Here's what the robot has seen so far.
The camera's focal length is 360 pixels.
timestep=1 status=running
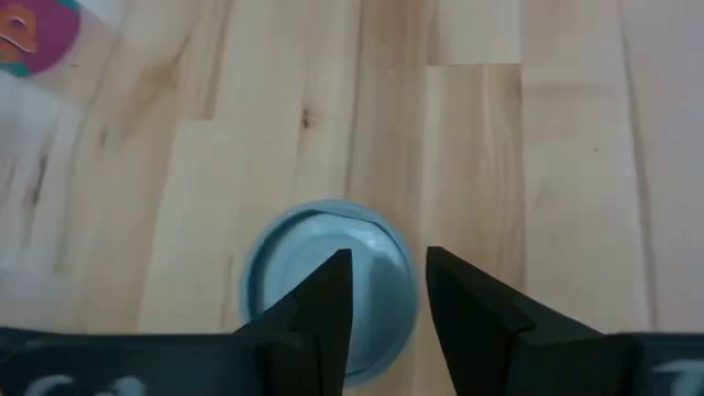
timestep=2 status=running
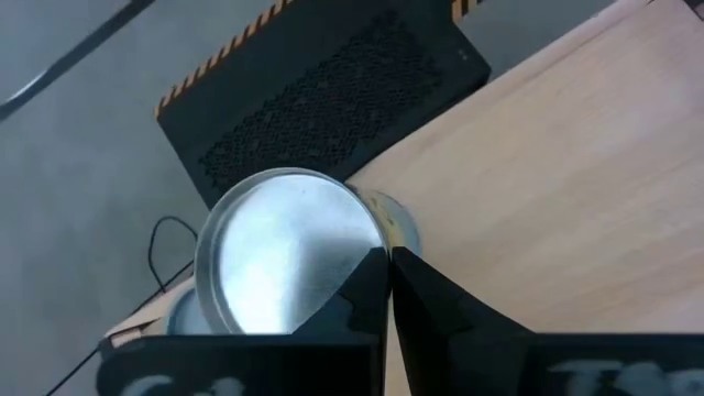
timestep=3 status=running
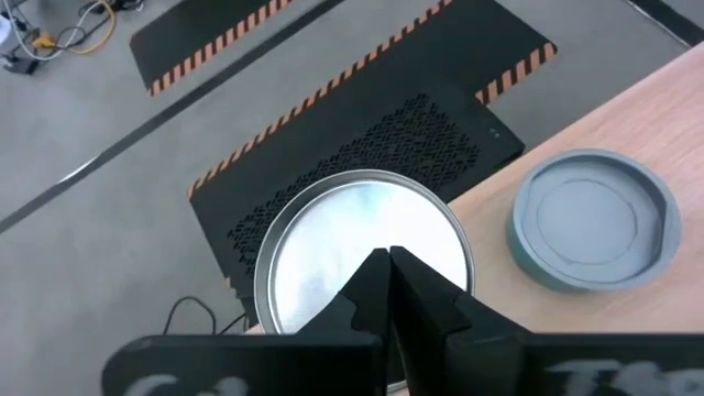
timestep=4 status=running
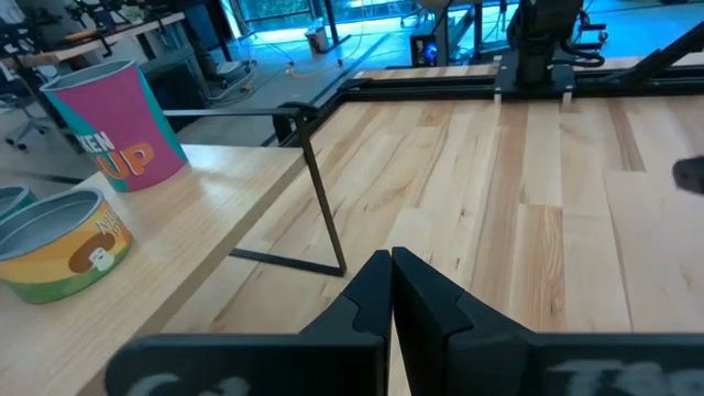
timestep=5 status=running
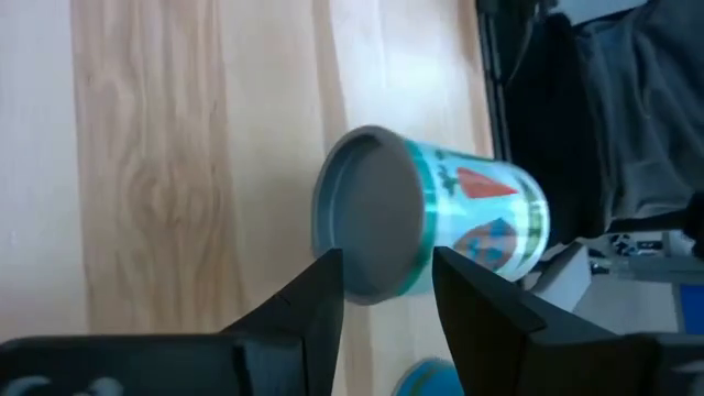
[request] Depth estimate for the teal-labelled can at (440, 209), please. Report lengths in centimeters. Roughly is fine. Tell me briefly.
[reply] It's about 11 cm away.
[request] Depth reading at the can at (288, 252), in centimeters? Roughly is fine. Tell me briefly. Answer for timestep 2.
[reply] I'd say 13 cm.
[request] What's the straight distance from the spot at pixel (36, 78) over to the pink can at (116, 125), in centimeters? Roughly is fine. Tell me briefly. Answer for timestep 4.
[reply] It comes to 376 cm.
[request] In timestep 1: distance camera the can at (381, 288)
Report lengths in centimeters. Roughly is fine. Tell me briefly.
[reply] It's 13 cm away.
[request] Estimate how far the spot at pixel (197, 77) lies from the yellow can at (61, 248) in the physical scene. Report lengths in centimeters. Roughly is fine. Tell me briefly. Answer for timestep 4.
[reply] I get 364 cm.
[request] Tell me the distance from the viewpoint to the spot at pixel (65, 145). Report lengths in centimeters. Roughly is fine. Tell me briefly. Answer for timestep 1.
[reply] Around 20 cm.
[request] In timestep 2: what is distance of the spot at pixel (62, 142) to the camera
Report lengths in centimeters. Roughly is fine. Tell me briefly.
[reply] That's 145 cm.
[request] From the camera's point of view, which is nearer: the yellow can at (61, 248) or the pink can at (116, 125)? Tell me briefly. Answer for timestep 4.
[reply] The yellow can is closer.
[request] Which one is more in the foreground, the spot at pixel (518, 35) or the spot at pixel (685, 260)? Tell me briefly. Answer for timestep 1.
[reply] The spot at pixel (685, 260) is nearer the lens.
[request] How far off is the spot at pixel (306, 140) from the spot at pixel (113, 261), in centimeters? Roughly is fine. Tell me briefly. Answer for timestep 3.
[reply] Approximately 92 cm.
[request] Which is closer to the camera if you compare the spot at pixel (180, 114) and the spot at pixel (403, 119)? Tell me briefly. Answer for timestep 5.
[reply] Closer: the spot at pixel (180, 114)
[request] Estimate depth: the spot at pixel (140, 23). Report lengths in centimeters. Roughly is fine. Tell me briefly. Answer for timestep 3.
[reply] It's roughly 186 cm from the lens.
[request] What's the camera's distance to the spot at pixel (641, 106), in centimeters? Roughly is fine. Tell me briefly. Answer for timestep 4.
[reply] It's roughly 53 cm from the lens.
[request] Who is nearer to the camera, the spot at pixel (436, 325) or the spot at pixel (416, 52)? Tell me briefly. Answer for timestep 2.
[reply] The spot at pixel (436, 325) is closer to the camera.
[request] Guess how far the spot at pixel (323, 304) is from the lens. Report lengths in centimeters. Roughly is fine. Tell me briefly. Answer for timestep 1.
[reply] Around 7 cm.
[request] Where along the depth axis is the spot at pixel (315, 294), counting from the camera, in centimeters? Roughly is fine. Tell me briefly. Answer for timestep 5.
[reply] About 7 cm.
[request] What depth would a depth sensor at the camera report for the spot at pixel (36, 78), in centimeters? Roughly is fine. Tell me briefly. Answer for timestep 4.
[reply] Maybe 292 cm.
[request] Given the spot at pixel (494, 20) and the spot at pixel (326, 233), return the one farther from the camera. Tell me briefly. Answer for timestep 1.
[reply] Looks like the spot at pixel (494, 20).
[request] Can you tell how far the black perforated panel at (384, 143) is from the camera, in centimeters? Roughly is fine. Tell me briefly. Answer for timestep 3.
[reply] It's 69 cm away.
